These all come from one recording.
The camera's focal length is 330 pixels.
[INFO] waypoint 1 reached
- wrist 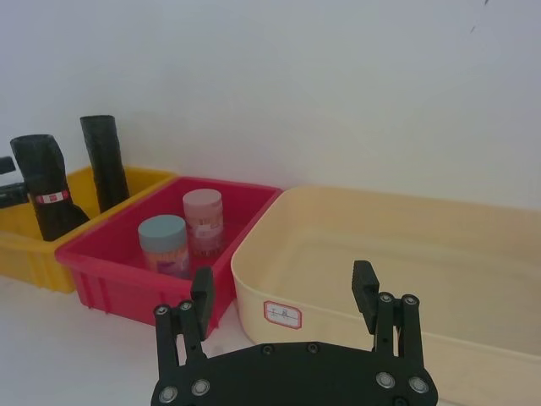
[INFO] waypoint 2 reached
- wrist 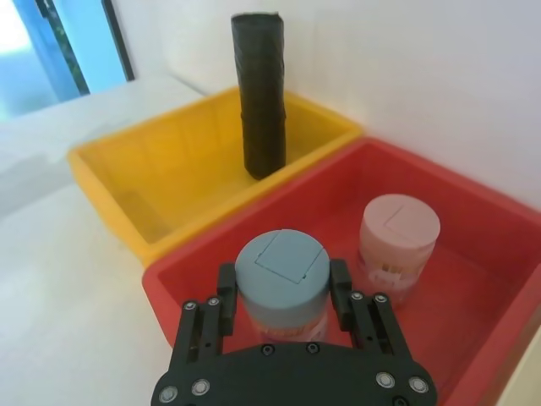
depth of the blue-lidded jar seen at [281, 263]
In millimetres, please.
167 mm
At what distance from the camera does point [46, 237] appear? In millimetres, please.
334 mm
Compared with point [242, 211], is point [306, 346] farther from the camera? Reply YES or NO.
NO
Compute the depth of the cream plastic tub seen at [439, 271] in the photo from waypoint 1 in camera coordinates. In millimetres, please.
415 mm
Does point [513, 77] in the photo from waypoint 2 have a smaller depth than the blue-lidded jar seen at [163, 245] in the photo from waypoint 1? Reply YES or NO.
YES
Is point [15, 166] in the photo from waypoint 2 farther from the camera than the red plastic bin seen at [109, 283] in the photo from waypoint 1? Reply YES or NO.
YES
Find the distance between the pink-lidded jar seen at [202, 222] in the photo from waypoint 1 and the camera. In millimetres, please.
418 mm
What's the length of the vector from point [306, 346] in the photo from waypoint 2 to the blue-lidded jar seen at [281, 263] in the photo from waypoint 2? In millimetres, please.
56 mm
